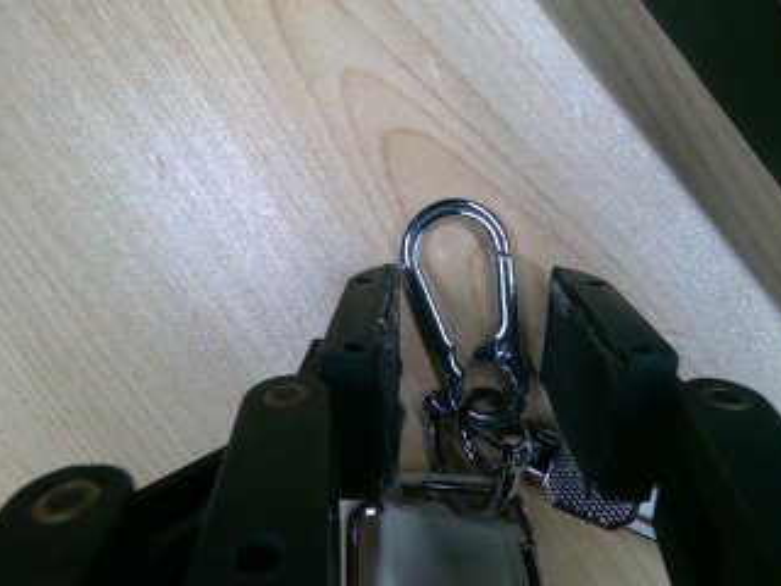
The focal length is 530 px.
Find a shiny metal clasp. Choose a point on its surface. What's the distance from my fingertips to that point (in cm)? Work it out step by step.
Where the fingertips would meet: pixel (473, 323), depth ≈ 11.2 cm
Shiny metal clasp: pixel (501, 350), depth ≈ 9.4 cm
Ahead = object depth - fingertip depth = 9.4 - 11.2 = -1.8 cm
Right of the fingertips ≈ 0.4 cm
Down from the fingertips ≈ 0.4 cm
Distance = √(ahead² + right² + down²) = √((-1.8)² + 0.4² + 0.4²) = 1.9 cm
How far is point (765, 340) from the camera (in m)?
0.108
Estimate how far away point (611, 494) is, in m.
0.074
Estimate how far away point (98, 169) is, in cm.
11.2
